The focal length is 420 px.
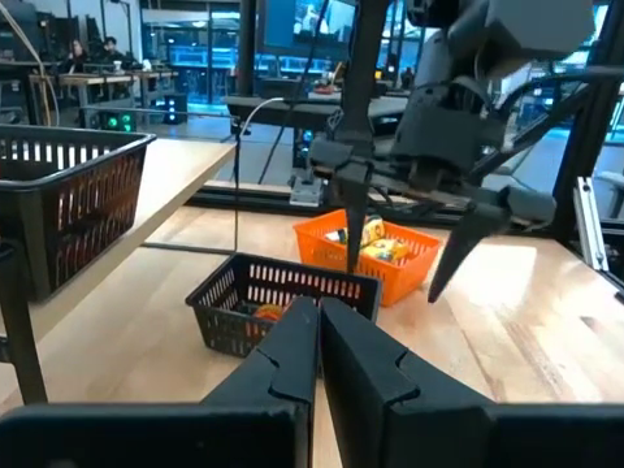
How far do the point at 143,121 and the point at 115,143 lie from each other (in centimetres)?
364.8

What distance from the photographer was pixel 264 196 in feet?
2.559

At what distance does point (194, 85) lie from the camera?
3.714 m

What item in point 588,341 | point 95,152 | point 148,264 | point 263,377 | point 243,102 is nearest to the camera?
point 263,377

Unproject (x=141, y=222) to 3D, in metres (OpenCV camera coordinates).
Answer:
(-0.108, -0.007, 0.258)

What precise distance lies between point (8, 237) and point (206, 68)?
12.873 ft

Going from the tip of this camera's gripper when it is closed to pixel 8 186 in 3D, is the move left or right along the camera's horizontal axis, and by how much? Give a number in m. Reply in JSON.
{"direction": "left", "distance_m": 0.098}

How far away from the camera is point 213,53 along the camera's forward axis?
363.2 centimetres

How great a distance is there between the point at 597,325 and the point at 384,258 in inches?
9.51

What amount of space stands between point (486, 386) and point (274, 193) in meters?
0.516

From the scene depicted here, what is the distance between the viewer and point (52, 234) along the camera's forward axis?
0.489 ft

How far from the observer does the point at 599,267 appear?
2.057 feet

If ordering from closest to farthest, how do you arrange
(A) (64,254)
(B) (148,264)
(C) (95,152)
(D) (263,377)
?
1. (D) (263,377)
2. (A) (64,254)
3. (C) (95,152)
4. (B) (148,264)

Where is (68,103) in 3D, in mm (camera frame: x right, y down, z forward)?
(-1962, -1054, 3220)

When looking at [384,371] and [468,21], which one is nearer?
[384,371]

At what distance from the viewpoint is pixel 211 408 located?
35 mm

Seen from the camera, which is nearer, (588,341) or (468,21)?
(468,21)

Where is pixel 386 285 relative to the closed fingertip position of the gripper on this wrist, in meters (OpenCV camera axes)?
(0.079, 0.036, 0.354)

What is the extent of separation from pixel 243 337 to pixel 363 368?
0.301 metres

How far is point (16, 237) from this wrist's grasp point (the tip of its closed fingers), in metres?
0.110

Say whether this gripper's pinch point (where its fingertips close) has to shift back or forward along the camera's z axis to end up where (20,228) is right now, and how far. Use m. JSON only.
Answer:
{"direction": "forward", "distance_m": 0.027}

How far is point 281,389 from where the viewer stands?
6.1cm

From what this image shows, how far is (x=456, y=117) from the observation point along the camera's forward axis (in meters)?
0.279

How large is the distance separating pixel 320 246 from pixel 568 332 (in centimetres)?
27.9

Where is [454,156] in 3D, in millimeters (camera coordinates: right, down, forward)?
(92, -50, 283)

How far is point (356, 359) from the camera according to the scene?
7.4 cm

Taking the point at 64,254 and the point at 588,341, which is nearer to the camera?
the point at 64,254
